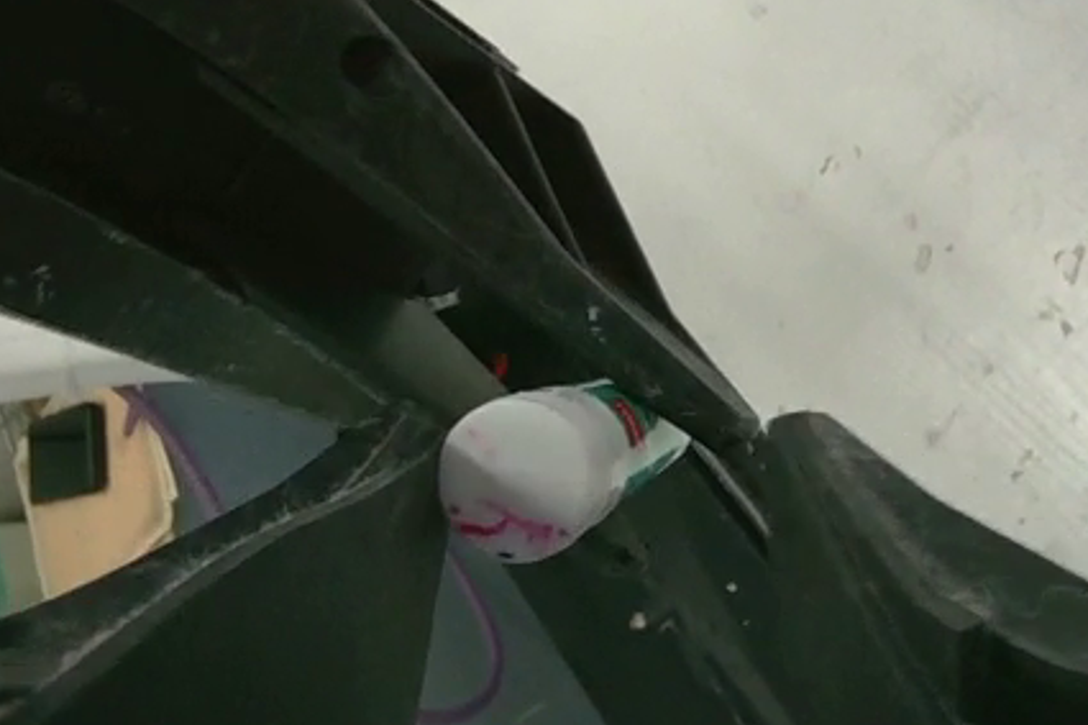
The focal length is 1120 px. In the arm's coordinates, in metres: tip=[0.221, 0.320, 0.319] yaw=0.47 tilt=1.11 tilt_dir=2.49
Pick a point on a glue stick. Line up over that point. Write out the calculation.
Glue stick: pixel (556, 447)
Going straight down, the gripper lands at: (604, 426)
Gap right in the picture ≈ 0.003 m
Gap up in the picture ≈ -0.003 m
Picture right, in the arm's axes = (cos(yaw), sin(yaw)) = (cos(0.47), sin(0.47)) = (0.892, 0.453)
Picture up, in the arm's axes = (-sin(yaw), cos(yaw)) = (-0.453, 0.892)
Move = gap right × picture right + gap up × picture up = 0.003 × (0.892, 0.453) + (-0.003) × (-0.453, 0.892) = (0.004, -0.001) m
Target = tip + move = (0.221, 0.320) + (0.004, -0.001) = (0.225, 0.319) m
Distance to move = √(0.004² + (-0.001)²) = 0.004 m
Lined up before moving (within 0.02 m)? 0.004 < 0.02, so yes
